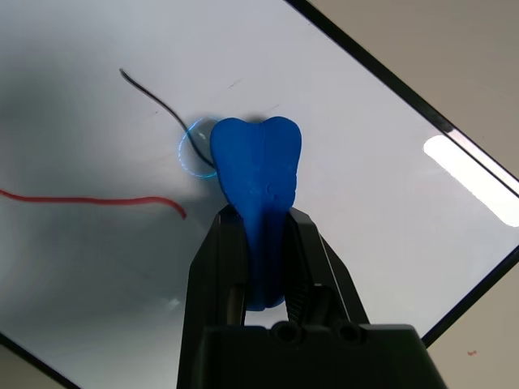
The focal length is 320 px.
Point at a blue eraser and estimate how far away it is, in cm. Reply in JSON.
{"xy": [255, 154], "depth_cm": 11.6}
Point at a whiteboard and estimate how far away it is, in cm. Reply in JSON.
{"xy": [94, 275], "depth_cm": 15.5}
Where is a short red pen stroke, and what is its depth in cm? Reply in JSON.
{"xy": [152, 198], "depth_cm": 15.1}
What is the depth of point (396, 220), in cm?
15.5
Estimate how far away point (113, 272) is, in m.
0.155
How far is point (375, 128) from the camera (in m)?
0.149
